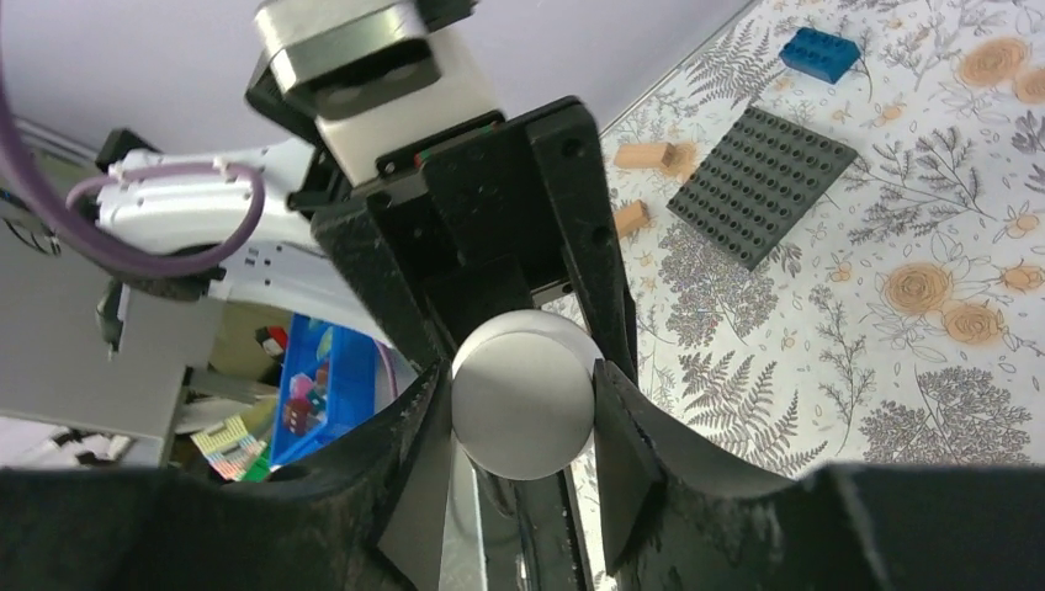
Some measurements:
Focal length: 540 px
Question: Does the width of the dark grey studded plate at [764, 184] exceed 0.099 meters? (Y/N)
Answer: Y

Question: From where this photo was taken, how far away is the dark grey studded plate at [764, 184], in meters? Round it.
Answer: 0.48 meters

